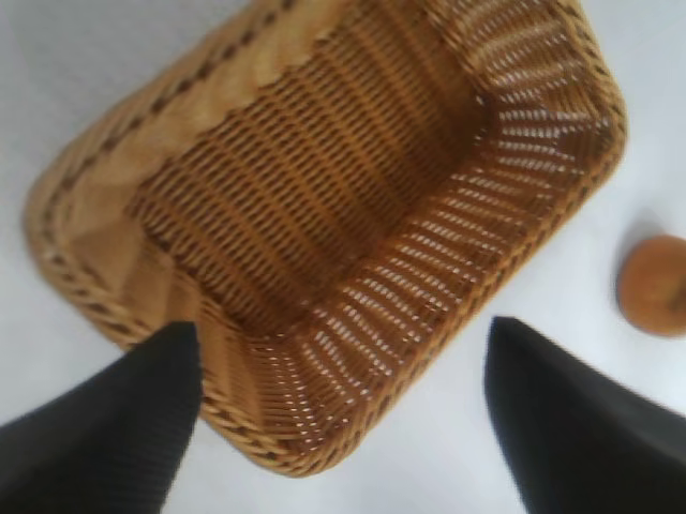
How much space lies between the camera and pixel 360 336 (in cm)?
32.7

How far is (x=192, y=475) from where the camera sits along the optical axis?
344mm

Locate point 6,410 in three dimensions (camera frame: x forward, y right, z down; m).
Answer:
(0.285, -0.175, 0.086)

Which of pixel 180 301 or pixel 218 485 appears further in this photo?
pixel 218 485

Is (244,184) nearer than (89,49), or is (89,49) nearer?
(89,49)

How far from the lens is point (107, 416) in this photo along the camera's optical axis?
3.15 inches

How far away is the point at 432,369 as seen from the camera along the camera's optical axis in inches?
16.72

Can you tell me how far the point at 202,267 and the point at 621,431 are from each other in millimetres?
277

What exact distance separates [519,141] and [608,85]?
65 mm

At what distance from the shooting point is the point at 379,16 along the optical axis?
343mm

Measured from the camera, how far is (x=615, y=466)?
0.071 metres

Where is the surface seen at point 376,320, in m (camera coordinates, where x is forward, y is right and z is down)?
(0.329, 0.016, 0.046)

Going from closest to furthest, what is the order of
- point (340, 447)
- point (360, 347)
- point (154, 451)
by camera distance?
point (154, 451), point (340, 447), point (360, 347)

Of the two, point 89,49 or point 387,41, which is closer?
point 89,49

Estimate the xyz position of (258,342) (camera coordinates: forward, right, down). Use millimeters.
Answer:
(339, -56, 61)

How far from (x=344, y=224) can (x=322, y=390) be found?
0.346 feet

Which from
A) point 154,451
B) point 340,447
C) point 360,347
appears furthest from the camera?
point 360,347

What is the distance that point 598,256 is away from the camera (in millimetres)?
483

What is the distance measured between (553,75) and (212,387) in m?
0.265

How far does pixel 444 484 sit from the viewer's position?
450 millimetres

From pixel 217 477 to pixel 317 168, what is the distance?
20.4 centimetres

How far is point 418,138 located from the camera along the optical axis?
1.197 ft
